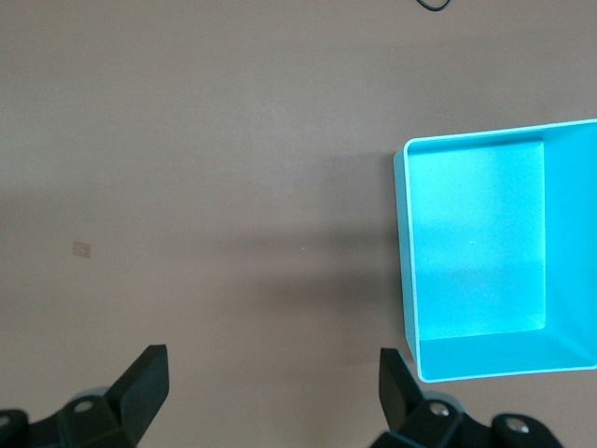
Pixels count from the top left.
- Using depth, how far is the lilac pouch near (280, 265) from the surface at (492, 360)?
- not in frame
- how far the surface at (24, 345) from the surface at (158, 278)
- 25.9 centimeters
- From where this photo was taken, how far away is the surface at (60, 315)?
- 58.4 centimeters
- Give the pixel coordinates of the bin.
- (475, 243)
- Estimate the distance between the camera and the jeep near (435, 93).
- jeep not found
